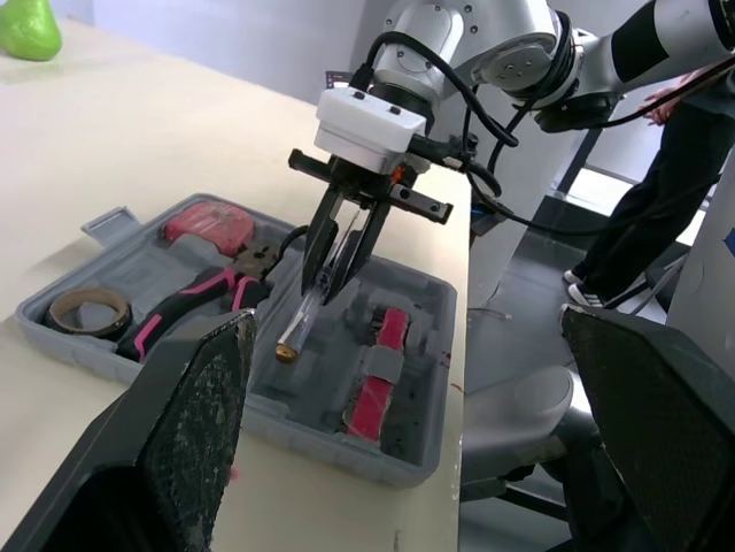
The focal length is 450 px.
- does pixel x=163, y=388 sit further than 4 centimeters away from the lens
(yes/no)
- Yes
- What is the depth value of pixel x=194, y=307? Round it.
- ~28 centimeters
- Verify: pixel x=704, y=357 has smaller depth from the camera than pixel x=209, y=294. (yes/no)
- Yes
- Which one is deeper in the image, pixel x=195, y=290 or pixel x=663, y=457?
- Pixel x=195, y=290
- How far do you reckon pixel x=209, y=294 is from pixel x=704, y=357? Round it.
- ~27 centimeters
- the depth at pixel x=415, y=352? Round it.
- ~30 centimeters
